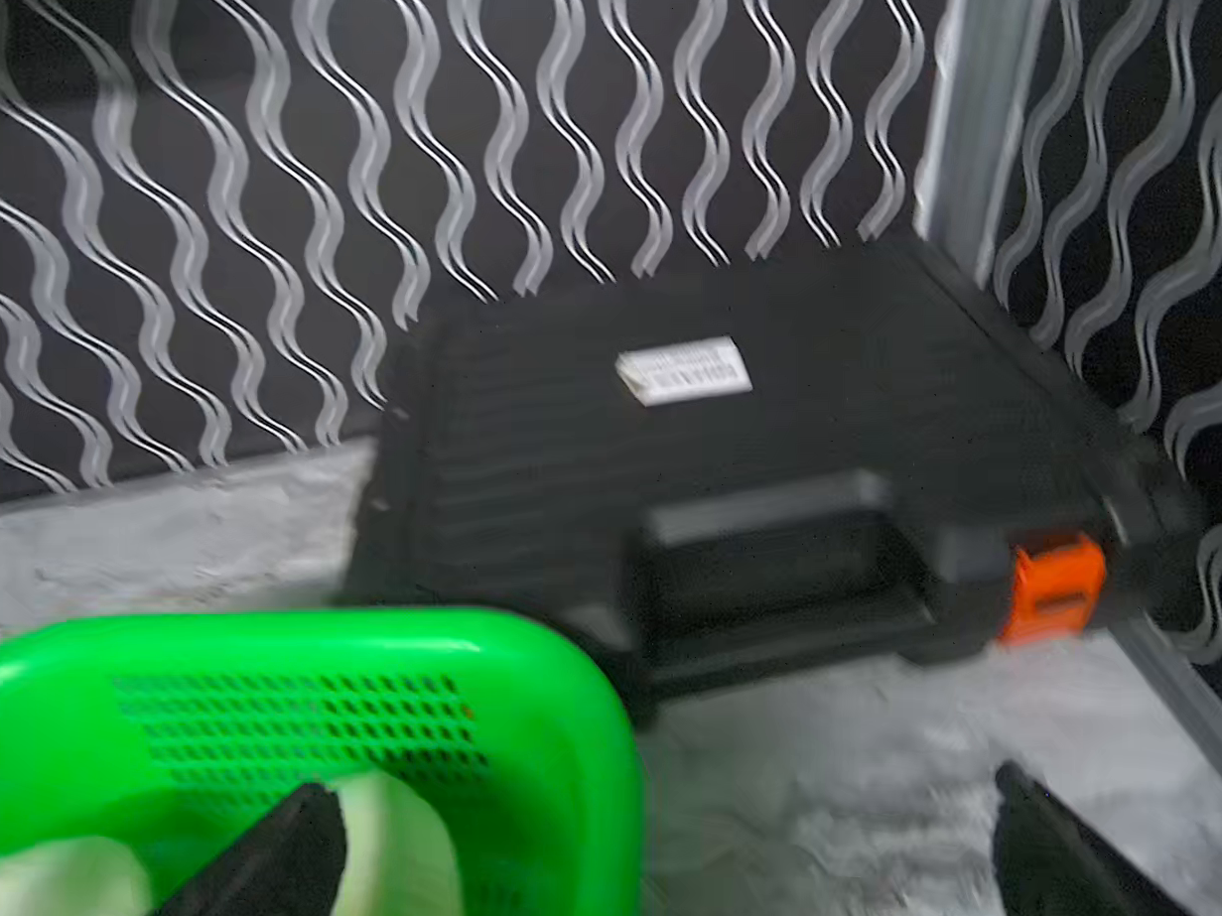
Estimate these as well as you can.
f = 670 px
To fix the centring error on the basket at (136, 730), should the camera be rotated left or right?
left
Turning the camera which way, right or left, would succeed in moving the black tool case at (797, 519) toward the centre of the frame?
right
